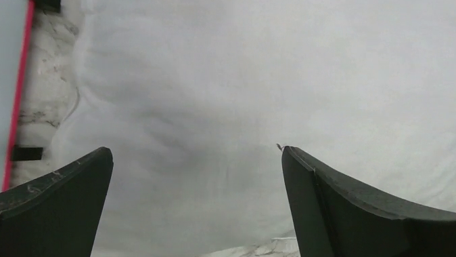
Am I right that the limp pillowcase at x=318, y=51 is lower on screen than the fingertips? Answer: No.
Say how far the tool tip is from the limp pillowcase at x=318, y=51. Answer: 0.100 metres.
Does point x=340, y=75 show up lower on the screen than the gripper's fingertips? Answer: No.
